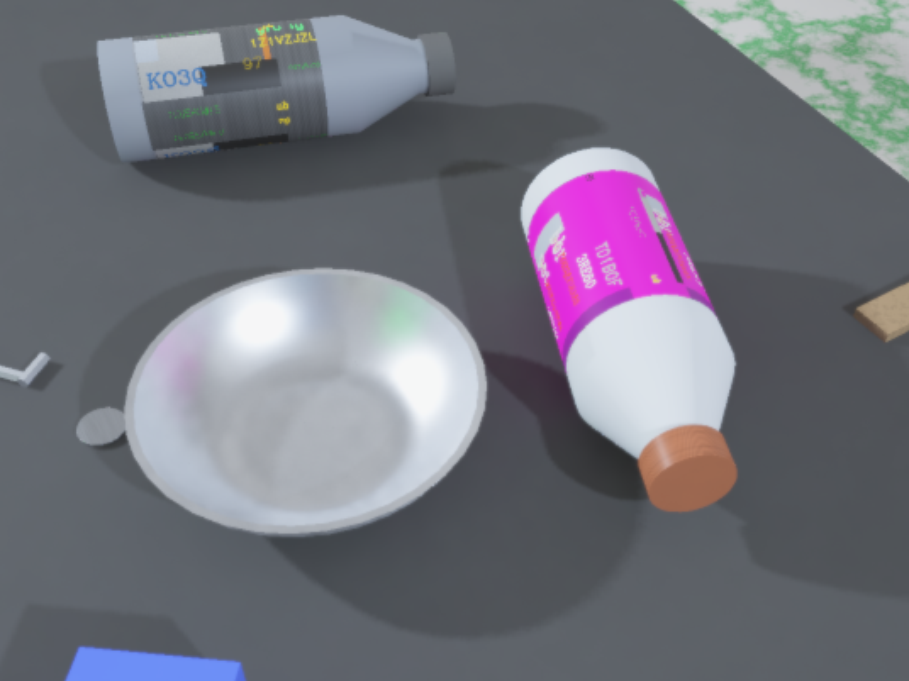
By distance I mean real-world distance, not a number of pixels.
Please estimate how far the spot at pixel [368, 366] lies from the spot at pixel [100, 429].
10.1 centimetres
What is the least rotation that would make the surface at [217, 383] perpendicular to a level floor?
51°
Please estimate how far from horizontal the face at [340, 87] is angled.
69°
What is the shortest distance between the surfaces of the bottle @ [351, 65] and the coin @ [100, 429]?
14.2 centimetres
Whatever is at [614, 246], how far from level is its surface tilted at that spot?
14°
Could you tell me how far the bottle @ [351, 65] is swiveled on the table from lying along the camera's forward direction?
76°
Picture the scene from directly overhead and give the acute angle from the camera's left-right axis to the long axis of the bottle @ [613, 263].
82°
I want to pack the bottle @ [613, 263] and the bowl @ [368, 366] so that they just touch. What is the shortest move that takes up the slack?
3.0 centimetres
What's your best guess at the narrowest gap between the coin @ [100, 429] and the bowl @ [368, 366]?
2.3 centimetres
